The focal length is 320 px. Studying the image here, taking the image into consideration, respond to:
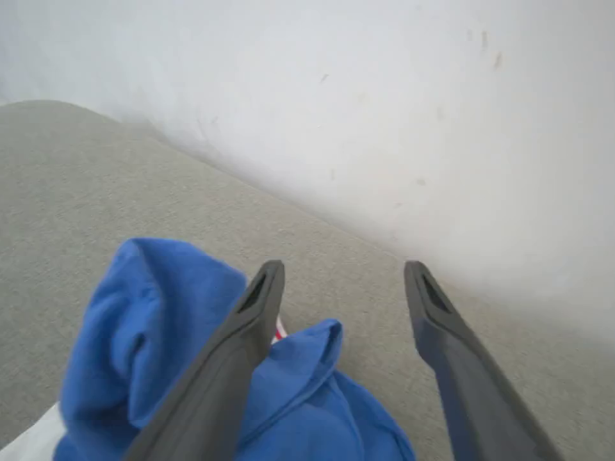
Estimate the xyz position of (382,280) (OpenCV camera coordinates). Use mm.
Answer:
(74, 50, 310)

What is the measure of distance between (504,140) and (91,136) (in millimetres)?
502

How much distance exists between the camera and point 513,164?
1.004ft

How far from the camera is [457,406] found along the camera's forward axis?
65 mm

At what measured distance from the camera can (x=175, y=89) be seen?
0.575 meters

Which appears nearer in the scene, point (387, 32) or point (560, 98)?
point (560, 98)

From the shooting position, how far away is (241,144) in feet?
1.824

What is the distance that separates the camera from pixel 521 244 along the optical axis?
1.152 ft

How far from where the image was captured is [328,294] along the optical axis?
29.0cm

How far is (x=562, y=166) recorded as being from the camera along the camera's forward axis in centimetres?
27.8

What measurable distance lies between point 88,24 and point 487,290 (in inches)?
32.49

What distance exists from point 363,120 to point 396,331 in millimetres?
253

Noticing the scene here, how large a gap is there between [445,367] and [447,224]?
0.362 metres

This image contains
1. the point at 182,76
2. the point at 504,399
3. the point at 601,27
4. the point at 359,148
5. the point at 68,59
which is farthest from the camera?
the point at 68,59

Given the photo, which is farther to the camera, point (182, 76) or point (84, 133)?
point (182, 76)

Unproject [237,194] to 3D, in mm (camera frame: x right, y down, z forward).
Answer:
(-81, -42, 383)

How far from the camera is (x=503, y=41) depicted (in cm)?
25.2

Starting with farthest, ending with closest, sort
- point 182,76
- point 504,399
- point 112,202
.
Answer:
1. point 182,76
2. point 112,202
3. point 504,399

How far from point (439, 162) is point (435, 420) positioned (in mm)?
265

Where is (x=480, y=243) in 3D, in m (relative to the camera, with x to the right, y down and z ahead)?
(0.222, 0.017, 0.386)

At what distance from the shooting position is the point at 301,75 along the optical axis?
402 mm

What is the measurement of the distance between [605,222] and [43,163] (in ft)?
2.010

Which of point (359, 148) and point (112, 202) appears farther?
point (359, 148)
